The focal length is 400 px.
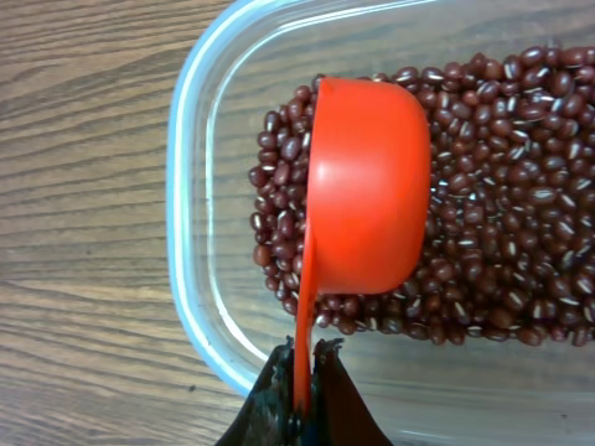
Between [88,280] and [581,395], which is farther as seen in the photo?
[88,280]

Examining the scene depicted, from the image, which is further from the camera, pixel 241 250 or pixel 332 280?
pixel 241 250

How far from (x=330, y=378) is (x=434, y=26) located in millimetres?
150

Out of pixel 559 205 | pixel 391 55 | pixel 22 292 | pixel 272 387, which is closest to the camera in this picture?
pixel 272 387

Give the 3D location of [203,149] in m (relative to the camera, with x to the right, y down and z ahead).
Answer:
(-0.044, -0.035, 0.193)

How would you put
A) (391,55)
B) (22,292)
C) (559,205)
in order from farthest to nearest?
(22,292), (391,55), (559,205)

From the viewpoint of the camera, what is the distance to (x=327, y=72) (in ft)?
0.579

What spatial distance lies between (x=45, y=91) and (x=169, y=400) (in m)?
0.178

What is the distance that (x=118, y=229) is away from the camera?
8.12 inches

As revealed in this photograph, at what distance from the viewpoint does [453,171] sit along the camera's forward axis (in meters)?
0.136

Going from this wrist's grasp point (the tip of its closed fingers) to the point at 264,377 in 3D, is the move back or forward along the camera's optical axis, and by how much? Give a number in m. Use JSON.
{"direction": "back", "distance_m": 0.019}

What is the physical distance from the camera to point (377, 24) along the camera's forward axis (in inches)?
6.70

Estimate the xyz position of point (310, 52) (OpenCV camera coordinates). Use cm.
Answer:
(0.6, -7.6, 17.9)

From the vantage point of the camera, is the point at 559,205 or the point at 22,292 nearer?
the point at 559,205

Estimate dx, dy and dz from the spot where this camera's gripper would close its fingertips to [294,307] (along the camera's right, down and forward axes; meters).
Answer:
(-0.005, -0.005, 0.043)

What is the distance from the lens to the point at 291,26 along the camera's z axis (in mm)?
182

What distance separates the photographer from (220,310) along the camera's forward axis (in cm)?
18.8

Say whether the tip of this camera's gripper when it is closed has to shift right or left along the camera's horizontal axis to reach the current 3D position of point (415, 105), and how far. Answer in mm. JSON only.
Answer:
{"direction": "right", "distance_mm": 26}

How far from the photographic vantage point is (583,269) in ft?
0.385

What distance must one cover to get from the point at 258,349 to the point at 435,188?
0.104 meters

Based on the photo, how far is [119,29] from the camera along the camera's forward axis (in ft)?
0.693

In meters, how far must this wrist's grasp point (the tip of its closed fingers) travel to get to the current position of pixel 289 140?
0.076

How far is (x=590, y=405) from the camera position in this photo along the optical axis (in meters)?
0.142

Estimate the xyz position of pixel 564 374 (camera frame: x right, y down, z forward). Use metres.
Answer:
(0.099, 0.056, 0.144)

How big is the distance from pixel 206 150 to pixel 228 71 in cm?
3.8

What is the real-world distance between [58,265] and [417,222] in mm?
198
